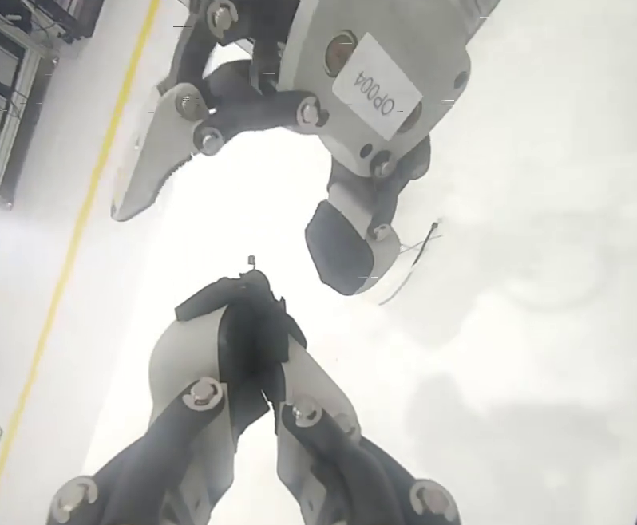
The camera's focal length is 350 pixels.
* **real distance the table at x=563, y=178 to point x=26, y=136:** 346.6 centimetres
* **estimated depth of point x=46, y=267:** 206.8 centimetres
* **the table at x=563, y=178 z-depth:** 34.1 centimetres
* **estimated 3D distance, point x=340, y=408 to point x=580, y=5:** 43.0 centimetres
